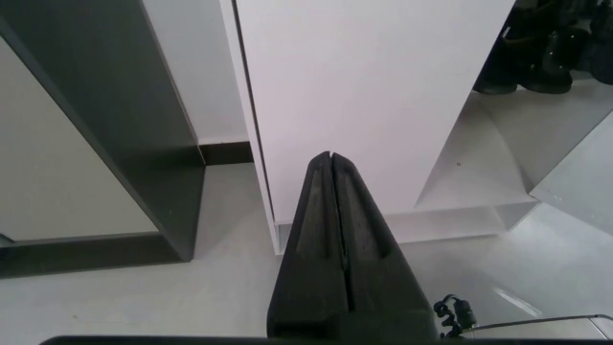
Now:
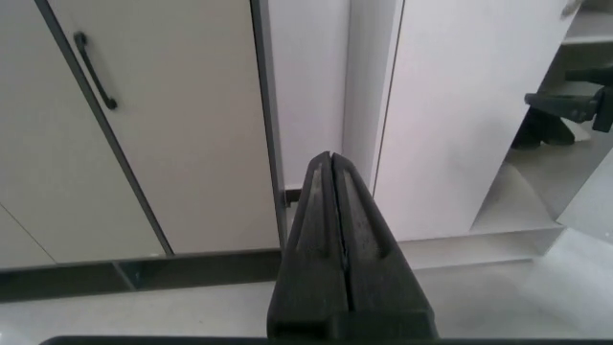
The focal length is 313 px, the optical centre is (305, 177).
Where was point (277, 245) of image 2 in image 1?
[153, 229]
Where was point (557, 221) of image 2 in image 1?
[531, 195]
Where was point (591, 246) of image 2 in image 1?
[569, 217]
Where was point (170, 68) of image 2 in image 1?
out of view
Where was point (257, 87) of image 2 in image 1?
out of view
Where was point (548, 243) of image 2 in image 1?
[516, 218]
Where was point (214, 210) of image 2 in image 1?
[28, 190]
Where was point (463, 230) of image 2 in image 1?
[406, 207]
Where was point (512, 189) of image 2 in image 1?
[481, 148]
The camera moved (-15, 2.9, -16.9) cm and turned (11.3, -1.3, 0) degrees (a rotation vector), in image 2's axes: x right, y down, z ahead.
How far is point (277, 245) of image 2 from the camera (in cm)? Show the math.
Match in image 1: (153, 229)
Lens distortion: small
Without the rotation = (153, 229) rotated by (-11.3, 1.3, 0) degrees = (154, 295)
Disparity in x = 154 - 277 = -123 px
Pixels from centre = 154 - 305 = -151 px
Depth = (focal length * move right - pixels from centre * move ahead) / disparity = (313 * (-15) - (-151) * (-16.9)) / (-123) = (-4695 - 2551.9) / (-123) = -7246.9 / (-123) = 58.9 cm
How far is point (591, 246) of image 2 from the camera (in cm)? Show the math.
Match in image 1: (569, 217)
Lens distortion: small
Without the rotation = (569, 217) rotated by (-11.3, 1.3, 0) degrees = (594, 284)
Disparity in y = 284 - 246 = 38 px
Pixels from centre = 284 - 177 = 107 px
Depth = (focal length * move down - pixels from centre * move ahead) / disparity = (313 * 2.9 - 107 * (-16.9)) / 38 = (907.7 - (-1808.3)) / 38 = 2716 / 38 = 71.5 cm
